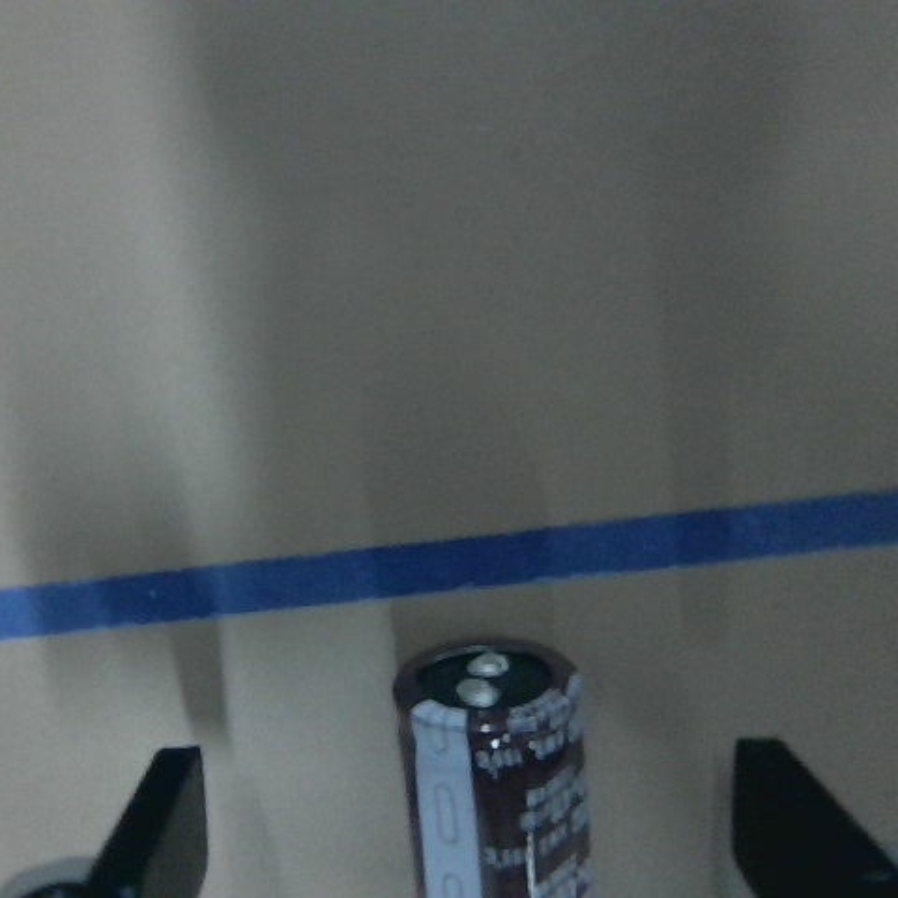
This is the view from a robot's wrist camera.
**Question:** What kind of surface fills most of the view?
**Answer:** A plain, flat greyish-beige surface

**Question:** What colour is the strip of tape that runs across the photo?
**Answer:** Blue

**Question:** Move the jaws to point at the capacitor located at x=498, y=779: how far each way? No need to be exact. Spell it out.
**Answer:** Right six millimetres, then down one millimetre.

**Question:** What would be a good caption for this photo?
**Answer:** A cylindrical electronic component stands between two dark gripper fingers, near a strip of tape.

